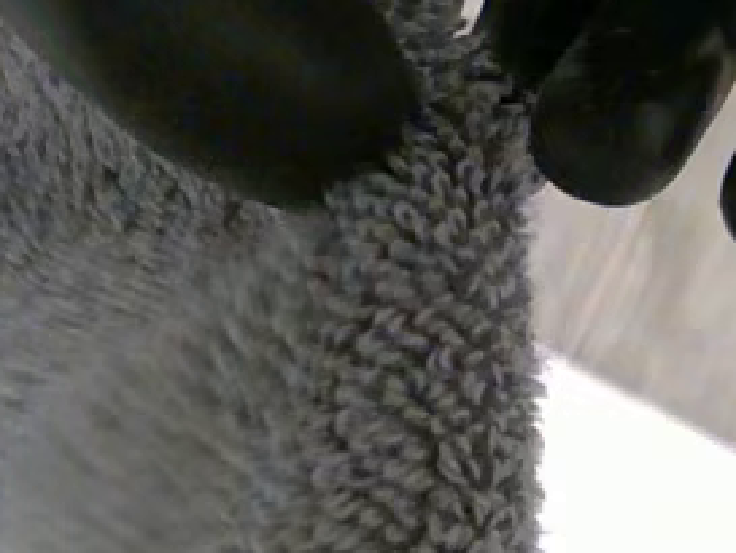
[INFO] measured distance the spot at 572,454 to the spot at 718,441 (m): 0.125
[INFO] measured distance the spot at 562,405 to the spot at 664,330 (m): 0.088
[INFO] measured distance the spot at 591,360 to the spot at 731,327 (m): 0.091
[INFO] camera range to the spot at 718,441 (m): 0.616
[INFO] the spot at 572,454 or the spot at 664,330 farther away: spot at 664,330
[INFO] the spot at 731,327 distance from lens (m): 0.613
